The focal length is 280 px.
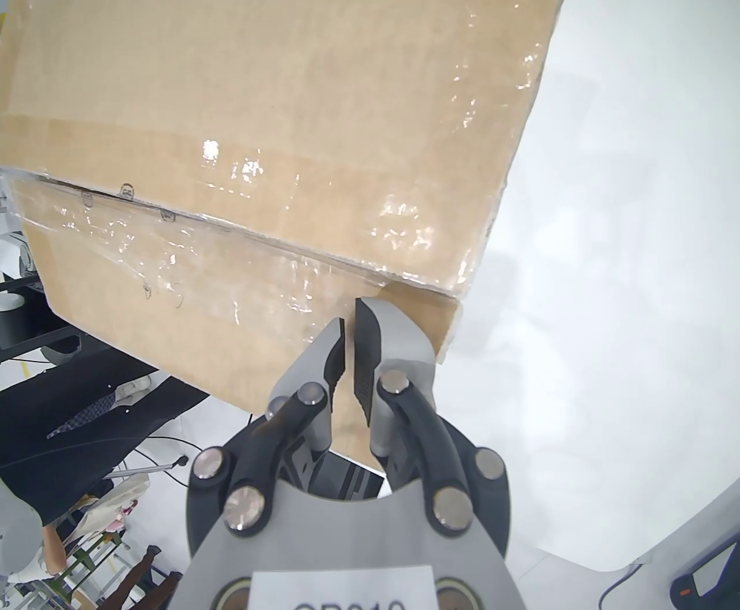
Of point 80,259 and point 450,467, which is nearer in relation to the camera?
point 450,467

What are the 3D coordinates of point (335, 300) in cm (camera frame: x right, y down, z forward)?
(-1.2, -0.1, 14.2)

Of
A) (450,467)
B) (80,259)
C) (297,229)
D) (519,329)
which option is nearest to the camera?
(450,467)

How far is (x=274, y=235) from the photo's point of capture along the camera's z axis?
0.366 ft

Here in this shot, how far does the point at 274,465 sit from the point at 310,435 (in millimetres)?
15

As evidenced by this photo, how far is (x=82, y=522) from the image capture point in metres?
0.868

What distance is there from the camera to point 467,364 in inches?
11.75

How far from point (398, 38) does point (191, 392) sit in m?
1.023

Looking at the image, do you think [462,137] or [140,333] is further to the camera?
[140,333]

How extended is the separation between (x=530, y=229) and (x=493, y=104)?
0.618 ft

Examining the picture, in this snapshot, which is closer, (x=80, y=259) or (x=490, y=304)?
(x=80, y=259)

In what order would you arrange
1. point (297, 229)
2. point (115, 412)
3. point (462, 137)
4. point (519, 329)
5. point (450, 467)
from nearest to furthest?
point (450, 467) < point (462, 137) < point (297, 229) < point (519, 329) < point (115, 412)

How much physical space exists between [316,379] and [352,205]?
62 millimetres

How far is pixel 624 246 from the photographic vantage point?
0.713 feet

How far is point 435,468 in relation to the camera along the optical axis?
62mm

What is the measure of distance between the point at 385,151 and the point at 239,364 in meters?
0.147

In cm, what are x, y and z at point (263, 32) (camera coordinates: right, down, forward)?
(-3.5, -10.1, 9.5)

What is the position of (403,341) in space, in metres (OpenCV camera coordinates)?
(0.015, 0.013, 0.096)

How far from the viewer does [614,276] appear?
22.7 cm

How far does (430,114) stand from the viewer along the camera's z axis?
0.087 meters

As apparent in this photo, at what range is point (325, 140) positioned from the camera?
98 millimetres

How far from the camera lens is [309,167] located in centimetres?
10.2
